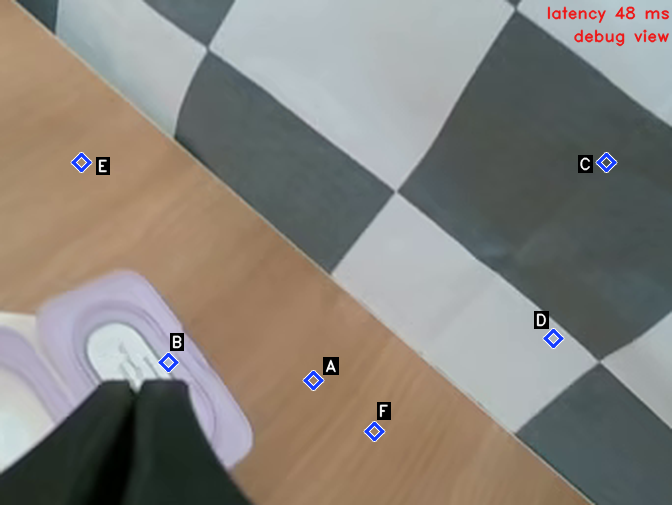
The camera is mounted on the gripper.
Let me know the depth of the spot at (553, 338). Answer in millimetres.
about 480 mm
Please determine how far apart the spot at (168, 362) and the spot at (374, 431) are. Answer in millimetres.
about 156 mm
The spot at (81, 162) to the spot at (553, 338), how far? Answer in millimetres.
about 319 mm
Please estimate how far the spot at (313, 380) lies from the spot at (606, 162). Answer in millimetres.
about 207 mm
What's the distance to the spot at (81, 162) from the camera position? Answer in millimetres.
about 493 mm
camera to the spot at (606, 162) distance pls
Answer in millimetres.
about 390 mm
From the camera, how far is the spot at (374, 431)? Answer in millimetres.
about 472 mm
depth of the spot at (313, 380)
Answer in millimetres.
about 474 mm
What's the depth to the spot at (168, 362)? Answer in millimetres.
about 367 mm
